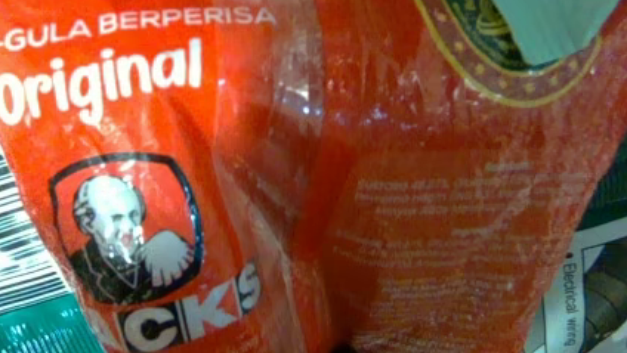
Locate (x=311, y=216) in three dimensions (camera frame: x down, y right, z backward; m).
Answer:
(0.006, -0.001, -0.076)

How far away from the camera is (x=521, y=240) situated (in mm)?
89

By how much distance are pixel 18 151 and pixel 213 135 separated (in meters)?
0.024

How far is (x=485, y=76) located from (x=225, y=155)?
0.041m

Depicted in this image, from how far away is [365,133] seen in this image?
0.073m

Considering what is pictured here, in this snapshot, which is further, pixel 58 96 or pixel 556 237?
pixel 556 237

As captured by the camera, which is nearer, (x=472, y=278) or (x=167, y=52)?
(x=167, y=52)

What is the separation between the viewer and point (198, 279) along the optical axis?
6.0cm

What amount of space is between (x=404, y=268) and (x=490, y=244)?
16 millimetres

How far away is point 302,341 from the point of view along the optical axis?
0.078 metres

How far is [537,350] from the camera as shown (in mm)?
121

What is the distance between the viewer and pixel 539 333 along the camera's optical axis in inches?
4.67

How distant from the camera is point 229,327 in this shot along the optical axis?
6.3 cm

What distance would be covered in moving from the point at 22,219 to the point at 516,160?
89 millimetres

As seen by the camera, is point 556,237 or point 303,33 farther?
point 556,237

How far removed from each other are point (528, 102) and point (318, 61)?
34mm

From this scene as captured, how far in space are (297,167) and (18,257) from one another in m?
0.060

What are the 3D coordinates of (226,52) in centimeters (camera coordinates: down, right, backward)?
(-1.6, -1.1, -6.1)

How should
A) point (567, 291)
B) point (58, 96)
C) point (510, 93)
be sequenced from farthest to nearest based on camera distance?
point (567, 291)
point (510, 93)
point (58, 96)

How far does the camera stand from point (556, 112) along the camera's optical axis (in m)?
0.081

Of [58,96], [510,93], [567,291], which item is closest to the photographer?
[58,96]

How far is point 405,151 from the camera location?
2.99 inches

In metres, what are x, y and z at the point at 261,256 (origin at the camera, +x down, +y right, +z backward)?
(0.011, -0.008, -0.067)
